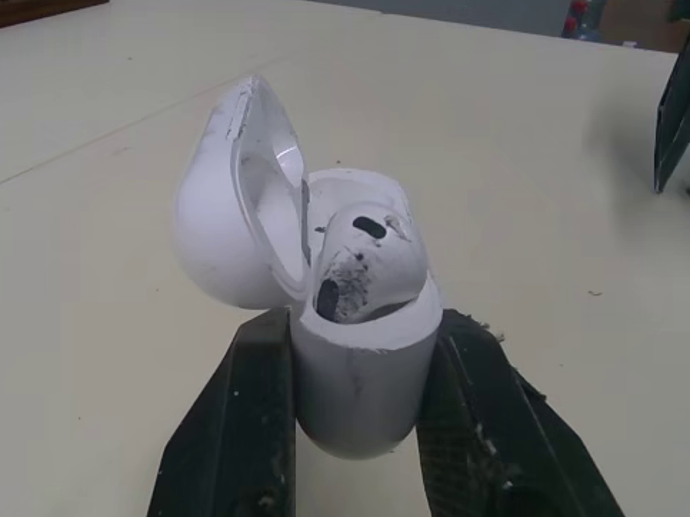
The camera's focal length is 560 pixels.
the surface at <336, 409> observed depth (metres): 0.075
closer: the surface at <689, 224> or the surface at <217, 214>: surface at <217, 214>
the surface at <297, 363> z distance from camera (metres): 0.074
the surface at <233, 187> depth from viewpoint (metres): 0.068
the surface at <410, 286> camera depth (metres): 0.073
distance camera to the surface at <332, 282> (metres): 0.071
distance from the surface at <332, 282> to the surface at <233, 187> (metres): 0.017
